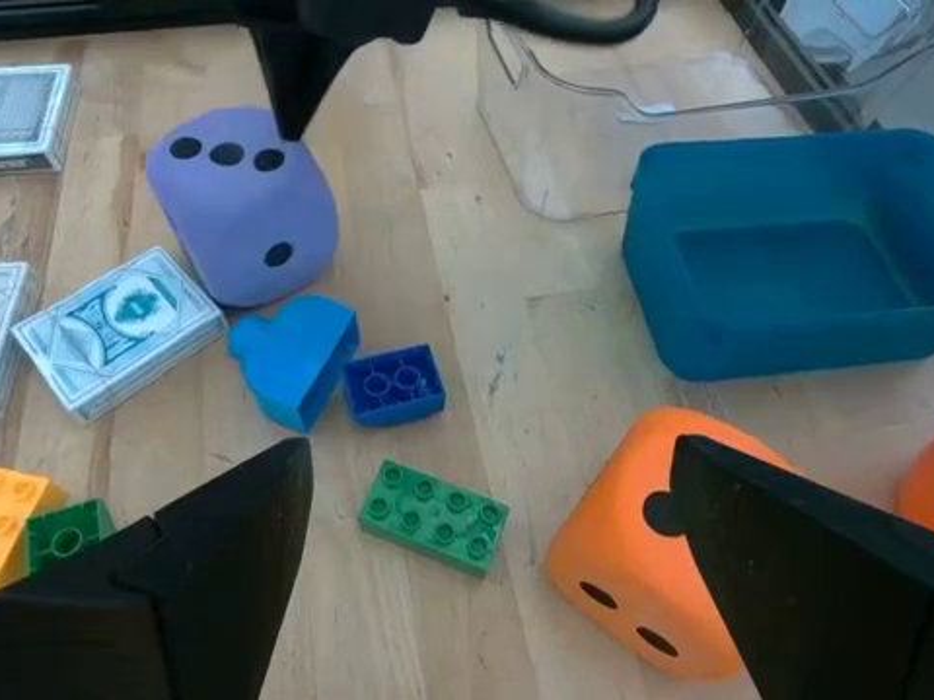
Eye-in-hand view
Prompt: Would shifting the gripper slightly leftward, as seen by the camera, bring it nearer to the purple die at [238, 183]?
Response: Yes

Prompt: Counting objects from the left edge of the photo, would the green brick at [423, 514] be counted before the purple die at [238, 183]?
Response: No

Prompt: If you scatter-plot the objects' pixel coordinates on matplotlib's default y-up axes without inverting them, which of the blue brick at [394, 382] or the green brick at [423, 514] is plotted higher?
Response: The green brick

